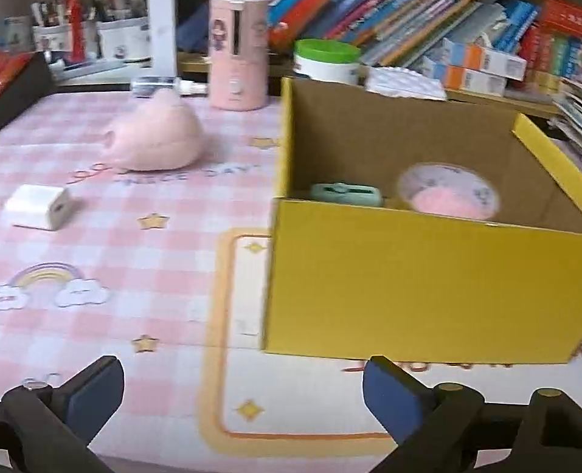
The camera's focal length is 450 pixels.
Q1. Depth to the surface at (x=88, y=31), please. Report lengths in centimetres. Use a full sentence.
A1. Along the camera's viewing axis, the surface at (x=88, y=31) is 78.7 centimeters out.

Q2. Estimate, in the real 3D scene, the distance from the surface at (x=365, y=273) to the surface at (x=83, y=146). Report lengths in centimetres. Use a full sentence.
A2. In the real scene, the surface at (x=365, y=273) and the surface at (x=83, y=146) are separated by 41.5 centimeters, point to point.

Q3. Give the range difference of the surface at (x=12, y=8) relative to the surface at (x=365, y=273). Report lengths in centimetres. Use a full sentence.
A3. Relative to the camera, the surface at (x=12, y=8) is deeper than the surface at (x=365, y=273) by 51.5 centimeters.

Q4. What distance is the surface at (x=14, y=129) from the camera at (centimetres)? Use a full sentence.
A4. The surface at (x=14, y=129) has a depth from the camera of 54.6 centimeters.

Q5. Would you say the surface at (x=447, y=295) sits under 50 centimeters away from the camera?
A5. Yep.

